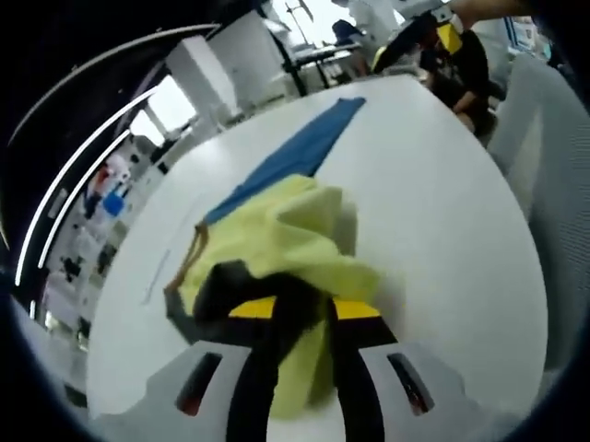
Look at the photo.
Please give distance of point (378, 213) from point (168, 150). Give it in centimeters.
292.4 cm.

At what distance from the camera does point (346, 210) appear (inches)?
8.7 in.

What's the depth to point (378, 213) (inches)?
7.8 in.

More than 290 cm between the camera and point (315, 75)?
Nope.

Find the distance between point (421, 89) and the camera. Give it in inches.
13.7 in.

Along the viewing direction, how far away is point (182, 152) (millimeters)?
2420 mm.

